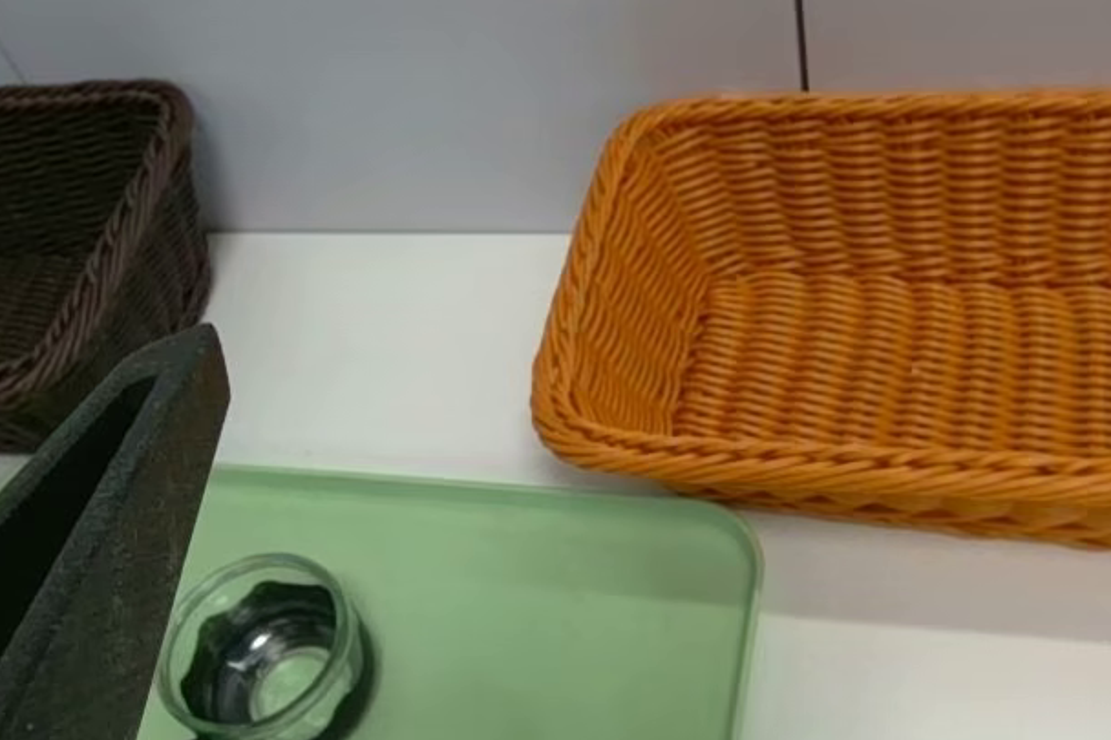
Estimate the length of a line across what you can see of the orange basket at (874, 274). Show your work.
Actual size ~ 18.5 cm
Opposite edges: (984, 94), (984, 534)
Size in pixels = 534 - 94 = 440 px
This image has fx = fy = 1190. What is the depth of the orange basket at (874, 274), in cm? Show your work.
Distance from the camera = focal length * actual size / size in pixels = 1190 * 18.5 / 440 = 50.0 cm
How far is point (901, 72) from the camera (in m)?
0.504
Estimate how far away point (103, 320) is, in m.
0.516
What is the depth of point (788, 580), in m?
0.474
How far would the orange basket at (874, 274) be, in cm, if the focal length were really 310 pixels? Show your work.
Distance from the camera = focal length * actual size / size in pixels = 310 * 18.5 / 440 = 13.0 cm
